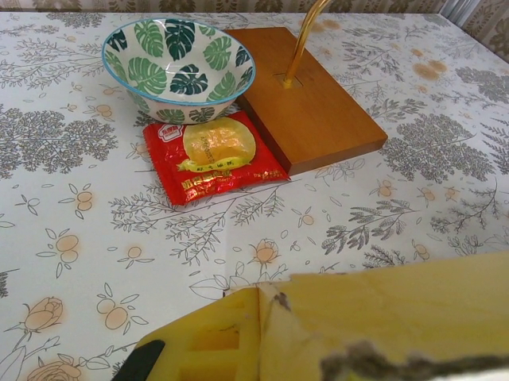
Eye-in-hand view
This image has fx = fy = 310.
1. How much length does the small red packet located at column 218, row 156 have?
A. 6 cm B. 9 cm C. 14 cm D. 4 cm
B
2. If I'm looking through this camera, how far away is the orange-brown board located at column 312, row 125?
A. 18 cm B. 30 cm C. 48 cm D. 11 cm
B
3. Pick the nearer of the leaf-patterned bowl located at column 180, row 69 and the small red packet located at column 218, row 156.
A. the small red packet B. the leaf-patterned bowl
A
